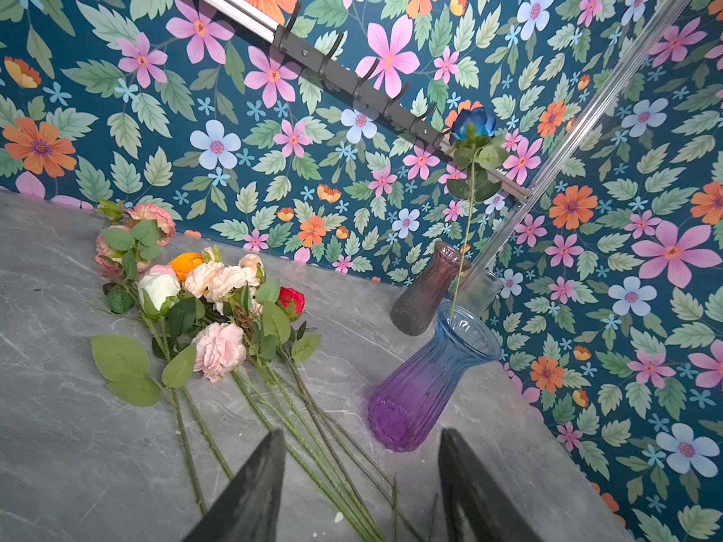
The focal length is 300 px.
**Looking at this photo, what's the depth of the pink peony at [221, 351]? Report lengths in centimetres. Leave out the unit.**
40.1

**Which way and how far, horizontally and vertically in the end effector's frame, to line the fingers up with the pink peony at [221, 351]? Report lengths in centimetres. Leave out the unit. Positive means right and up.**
[-18.6, -17.7]

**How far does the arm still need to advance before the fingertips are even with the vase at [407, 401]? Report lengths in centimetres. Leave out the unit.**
25.8

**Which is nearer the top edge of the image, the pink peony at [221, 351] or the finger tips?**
the pink peony at [221, 351]

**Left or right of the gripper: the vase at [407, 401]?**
right

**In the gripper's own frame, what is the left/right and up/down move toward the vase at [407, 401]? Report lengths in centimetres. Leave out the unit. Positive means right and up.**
[6.7, -26.9]

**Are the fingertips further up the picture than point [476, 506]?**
yes

